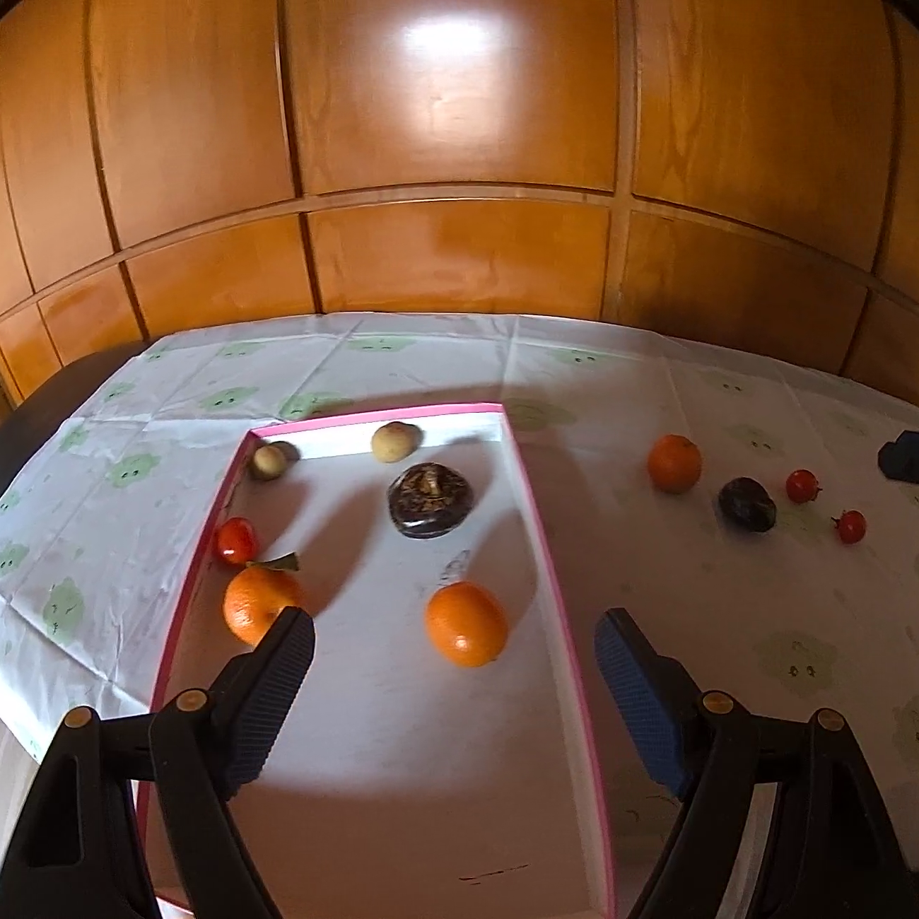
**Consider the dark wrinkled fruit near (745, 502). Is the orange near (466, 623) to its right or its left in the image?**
left

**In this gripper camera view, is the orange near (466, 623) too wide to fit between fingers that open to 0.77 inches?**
yes

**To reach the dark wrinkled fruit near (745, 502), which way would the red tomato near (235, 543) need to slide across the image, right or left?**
right

